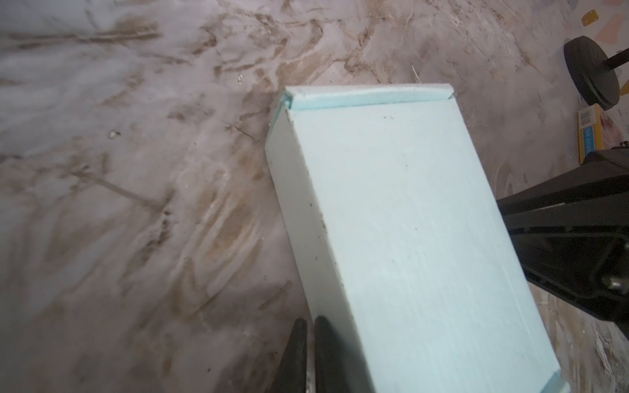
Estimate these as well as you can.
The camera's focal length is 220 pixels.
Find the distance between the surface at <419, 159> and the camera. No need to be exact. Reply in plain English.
The distance from the camera to the surface at <419, 159> is 4in.
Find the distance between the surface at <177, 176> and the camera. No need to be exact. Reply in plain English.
The distance from the camera to the surface at <177, 176> is 4in.
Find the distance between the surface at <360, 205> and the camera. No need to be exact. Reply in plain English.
The distance from the camera to the surface at <360, 205> is 3in.
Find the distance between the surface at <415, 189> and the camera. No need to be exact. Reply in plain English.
The distance from the camera to the surface at <415, 189> is 4in.
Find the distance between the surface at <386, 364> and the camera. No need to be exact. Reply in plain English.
The distance from the camera to the surface at <386, 364> is 3in.
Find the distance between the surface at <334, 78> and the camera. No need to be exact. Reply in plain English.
The distance from the camera to the surface at <334, 78> is 6in.
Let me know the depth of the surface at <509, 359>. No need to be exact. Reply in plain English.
The distance from the camera to the surface at <509, 359> is 4in.
